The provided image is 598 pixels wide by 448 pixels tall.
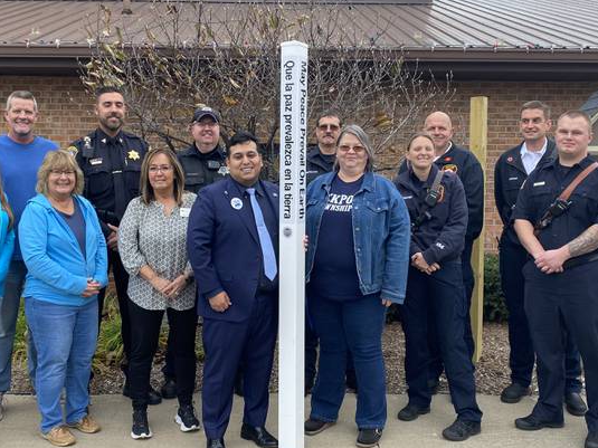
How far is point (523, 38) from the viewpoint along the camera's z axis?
8.39m

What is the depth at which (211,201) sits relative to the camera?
3870 millimetres

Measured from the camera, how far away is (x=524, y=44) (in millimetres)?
7996

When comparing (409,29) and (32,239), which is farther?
(409,29)

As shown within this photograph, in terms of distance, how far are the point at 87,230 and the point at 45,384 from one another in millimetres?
999

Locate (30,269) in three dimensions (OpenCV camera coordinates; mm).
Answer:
(-1618, 276, 3963)

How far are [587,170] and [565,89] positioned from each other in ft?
16.8

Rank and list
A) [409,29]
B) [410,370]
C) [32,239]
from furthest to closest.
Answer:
[409,29], [410,370], [32,239]

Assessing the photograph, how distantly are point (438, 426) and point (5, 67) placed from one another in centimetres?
662

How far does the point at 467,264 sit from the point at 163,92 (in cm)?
335

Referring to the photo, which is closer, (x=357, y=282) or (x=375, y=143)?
(x=357, y=282)

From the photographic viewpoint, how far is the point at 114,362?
18.6 feet

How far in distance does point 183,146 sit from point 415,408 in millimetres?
3501

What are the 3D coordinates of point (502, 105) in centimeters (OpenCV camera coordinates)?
(267, -156, 876)

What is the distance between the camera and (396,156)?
776 centimetres

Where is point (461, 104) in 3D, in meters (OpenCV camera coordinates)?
(2.12, -1.57, 8.72)

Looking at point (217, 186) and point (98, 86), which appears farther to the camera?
point (98, 86)

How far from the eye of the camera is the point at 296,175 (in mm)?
3896

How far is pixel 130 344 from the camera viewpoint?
16.1 feet

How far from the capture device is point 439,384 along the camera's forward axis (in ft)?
17.6

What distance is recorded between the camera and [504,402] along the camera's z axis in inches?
198

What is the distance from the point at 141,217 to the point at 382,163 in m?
4.08

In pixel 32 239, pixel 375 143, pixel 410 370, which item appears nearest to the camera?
pixel 32 239
